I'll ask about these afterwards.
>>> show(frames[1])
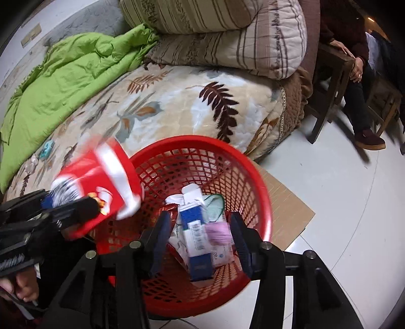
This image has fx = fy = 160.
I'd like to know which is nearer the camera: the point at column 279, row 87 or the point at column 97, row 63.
point at column 279, row 87
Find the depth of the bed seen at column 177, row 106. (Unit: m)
0.259
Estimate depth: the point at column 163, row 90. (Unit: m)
0.306
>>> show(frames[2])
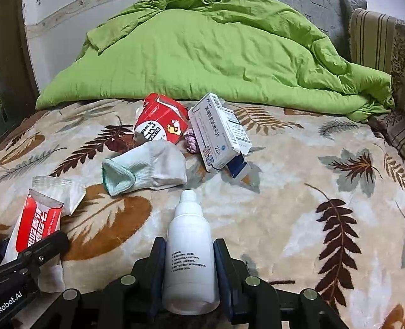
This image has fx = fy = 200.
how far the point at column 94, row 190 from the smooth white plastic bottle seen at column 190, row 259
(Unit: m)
0.183
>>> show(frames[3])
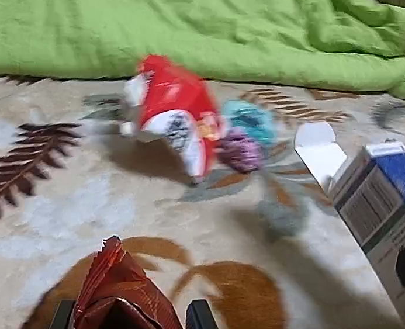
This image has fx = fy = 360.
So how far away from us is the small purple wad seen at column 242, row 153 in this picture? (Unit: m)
0.278
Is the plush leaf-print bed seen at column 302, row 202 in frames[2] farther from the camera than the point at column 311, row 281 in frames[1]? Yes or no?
yes
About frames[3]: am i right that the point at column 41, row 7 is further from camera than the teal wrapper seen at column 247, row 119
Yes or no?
yes
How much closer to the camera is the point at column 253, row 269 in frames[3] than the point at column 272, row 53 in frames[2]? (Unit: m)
0.325
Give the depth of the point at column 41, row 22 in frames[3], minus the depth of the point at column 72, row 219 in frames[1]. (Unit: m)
0.352
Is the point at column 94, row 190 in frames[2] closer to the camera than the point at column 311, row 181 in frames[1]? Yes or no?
yes
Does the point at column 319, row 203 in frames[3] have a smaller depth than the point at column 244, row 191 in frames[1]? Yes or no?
no
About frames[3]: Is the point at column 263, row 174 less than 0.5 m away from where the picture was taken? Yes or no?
yes
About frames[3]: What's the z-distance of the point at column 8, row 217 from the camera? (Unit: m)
0.189
